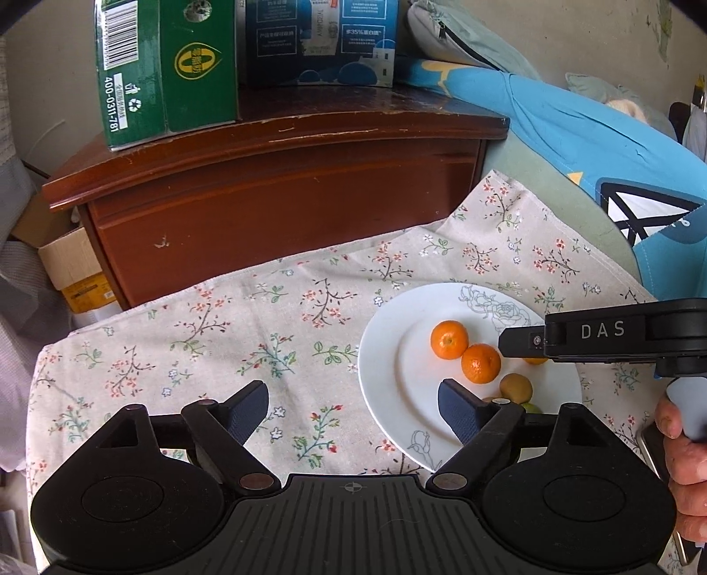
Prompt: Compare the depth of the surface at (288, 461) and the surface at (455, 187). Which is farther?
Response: the surface at (455, 187)

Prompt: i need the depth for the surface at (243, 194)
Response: 27.9 centimeters

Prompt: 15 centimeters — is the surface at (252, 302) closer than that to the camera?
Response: no

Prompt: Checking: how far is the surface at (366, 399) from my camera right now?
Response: 23.2 centimeters

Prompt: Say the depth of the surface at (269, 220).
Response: 31.1 centimeters

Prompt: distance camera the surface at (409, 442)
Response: 21.1 centimeters

